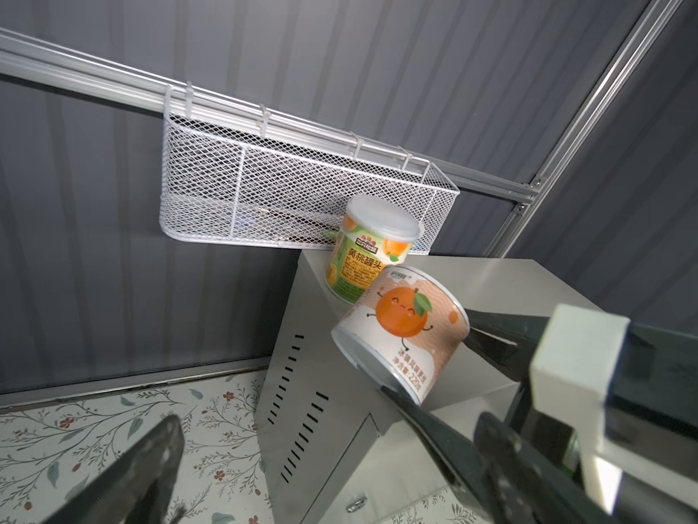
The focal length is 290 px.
How long would a straight line from the orange-label tin near (x=402, y=326) to the upright white-lidded tin near (x=371, y=253) be? [inches]

4 inches

Is the upright white-lidded tin near (x=371, y=253) less than 20 inches from the camera? (yes/no)

yes

Length of the straight line joining the surface at (x=676, y=453) and the surface at (x=543, y=270)? [inches]

24 inches

